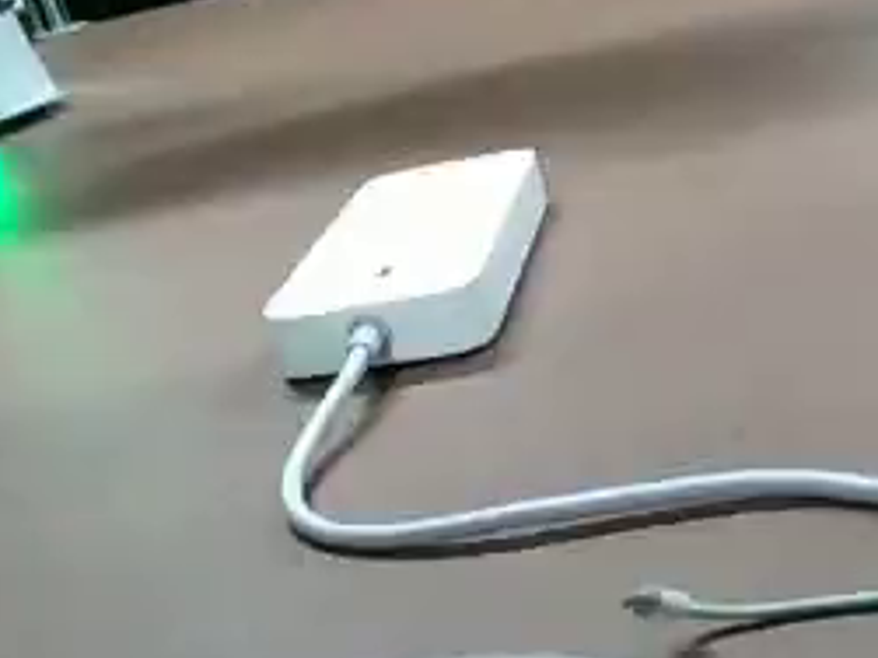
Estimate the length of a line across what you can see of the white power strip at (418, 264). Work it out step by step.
Physical size: about 10.7 cm
Opposite edges: (282, 289), (533, 243)
Size in the image = sqrt((533 - 282)^2 + (289 - 243)^2) = 255 px
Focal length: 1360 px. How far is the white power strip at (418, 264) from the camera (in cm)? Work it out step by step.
Distance from the camera = focal length * physical size / size in the image = 1360 * 10.7 / 255 = 57.1 cm
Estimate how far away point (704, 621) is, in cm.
33.0
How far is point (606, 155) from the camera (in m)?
0.707
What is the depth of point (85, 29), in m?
1.753
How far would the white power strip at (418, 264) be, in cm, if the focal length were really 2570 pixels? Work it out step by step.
Distance from the camera = focal length * physical size / size in the image = 2570 * 10.7 / 255 = 107.8 cm
